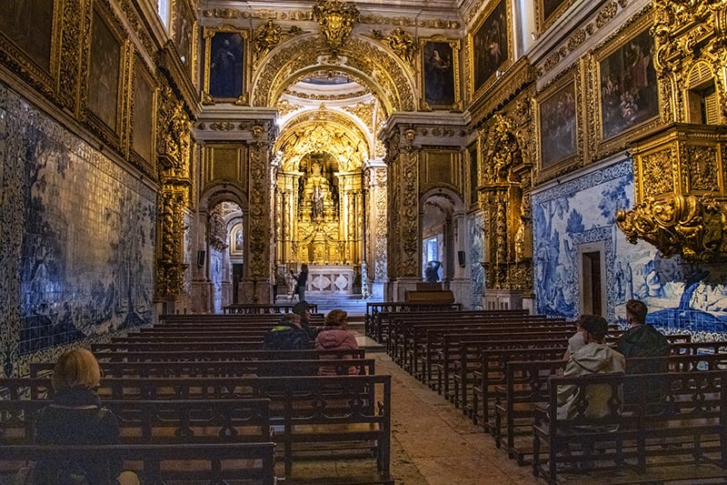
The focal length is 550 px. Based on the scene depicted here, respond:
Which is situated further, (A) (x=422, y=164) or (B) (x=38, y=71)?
(A) (x=422, y=164)

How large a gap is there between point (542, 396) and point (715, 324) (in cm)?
406

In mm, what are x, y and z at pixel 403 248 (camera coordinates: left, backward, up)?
(-1391, -18906, -219)

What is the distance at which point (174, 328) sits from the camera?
9.72m

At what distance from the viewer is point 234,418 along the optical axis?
187 inches

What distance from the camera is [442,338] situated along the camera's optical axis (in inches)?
338

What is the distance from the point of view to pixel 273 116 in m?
18.9

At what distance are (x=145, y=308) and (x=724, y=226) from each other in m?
10.6

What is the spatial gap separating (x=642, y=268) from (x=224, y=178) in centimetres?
1369

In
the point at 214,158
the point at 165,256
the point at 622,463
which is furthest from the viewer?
the point at 214,158

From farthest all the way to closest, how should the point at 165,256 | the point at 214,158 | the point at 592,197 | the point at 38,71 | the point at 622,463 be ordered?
the point at 214,158 > the point at 165,256 > the point at 592,197 > the point at 38,71 > the point at 622,463

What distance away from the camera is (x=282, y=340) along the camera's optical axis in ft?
19.4

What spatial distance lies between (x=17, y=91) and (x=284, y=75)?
14.7 metres

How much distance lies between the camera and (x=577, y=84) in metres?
11.9

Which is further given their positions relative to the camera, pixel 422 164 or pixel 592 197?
pixel 422 164

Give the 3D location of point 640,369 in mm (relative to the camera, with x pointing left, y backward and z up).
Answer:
(-2382, -4730, -1095)

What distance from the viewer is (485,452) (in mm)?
5000

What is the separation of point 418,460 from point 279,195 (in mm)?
26233

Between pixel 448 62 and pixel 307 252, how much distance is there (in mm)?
14626

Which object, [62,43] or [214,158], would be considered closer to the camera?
[62,43]

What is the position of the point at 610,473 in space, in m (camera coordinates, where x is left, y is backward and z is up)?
(-1.91, -4.25, -1.79)

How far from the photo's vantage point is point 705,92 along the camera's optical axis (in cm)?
798

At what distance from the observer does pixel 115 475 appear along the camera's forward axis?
2.58 meters
